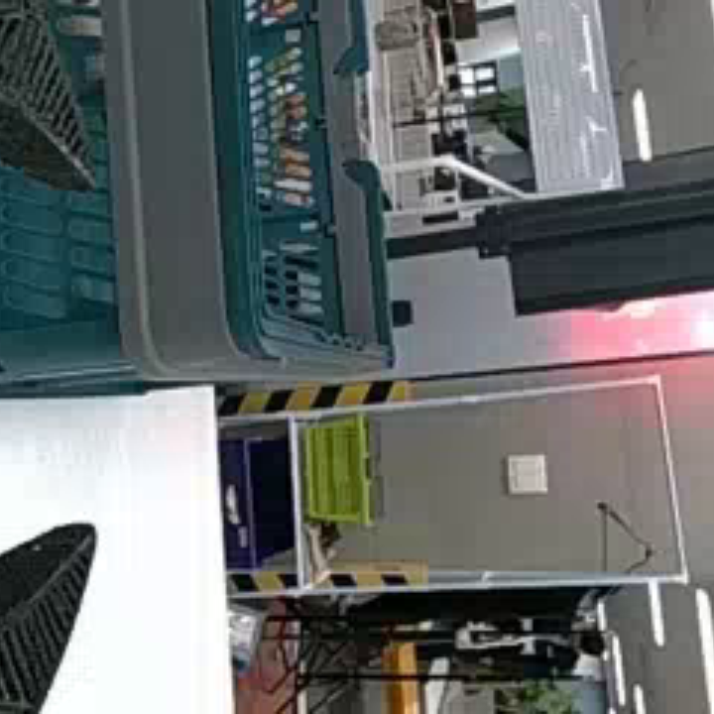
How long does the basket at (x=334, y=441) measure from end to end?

Best guess, 0.31m.

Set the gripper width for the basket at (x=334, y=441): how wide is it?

Best guess: 0.21m.

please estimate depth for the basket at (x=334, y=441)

It's about 2.02m away.

